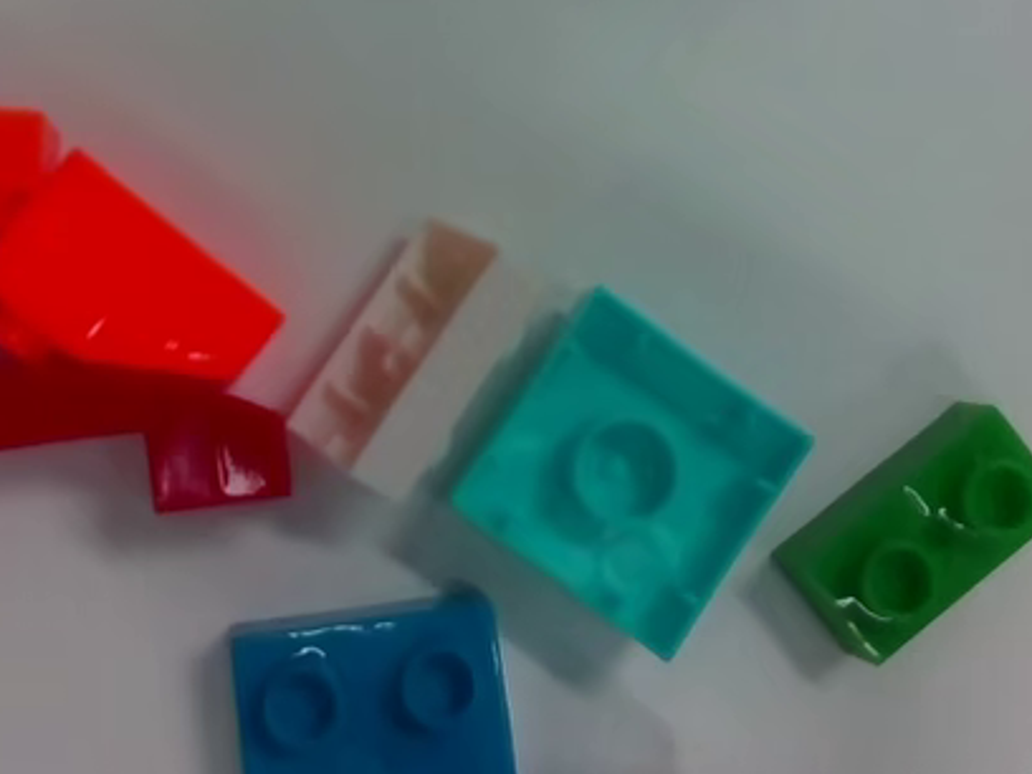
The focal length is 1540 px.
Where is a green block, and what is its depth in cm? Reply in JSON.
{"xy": [921, 529], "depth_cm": 18.6}
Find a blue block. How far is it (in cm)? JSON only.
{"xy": [373, 709], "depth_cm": 17.8}
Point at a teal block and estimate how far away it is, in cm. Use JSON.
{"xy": [633, 469], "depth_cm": 18.4}
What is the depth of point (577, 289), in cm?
19.5
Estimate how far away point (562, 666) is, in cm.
19.1
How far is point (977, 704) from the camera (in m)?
0.19
